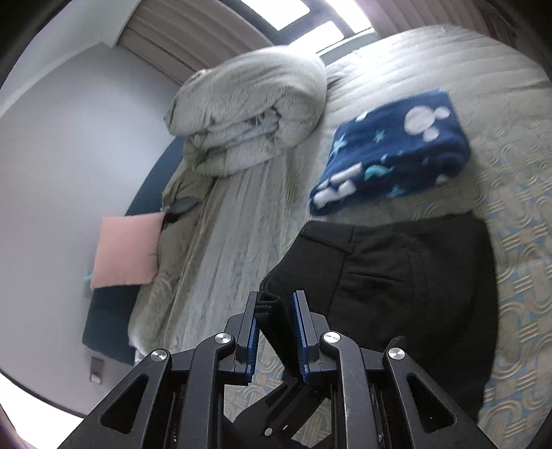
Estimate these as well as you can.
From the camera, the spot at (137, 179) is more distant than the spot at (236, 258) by 0.57 meters.
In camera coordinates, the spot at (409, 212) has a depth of 0.28 meters.
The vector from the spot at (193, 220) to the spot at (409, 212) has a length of 0.79 meters.
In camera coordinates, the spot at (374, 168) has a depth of 0.28 meters.
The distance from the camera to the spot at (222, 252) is 0.62 meters.
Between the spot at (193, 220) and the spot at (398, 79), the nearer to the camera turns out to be the spot at (398, 79).
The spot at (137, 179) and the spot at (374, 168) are 1.39 meters apart.
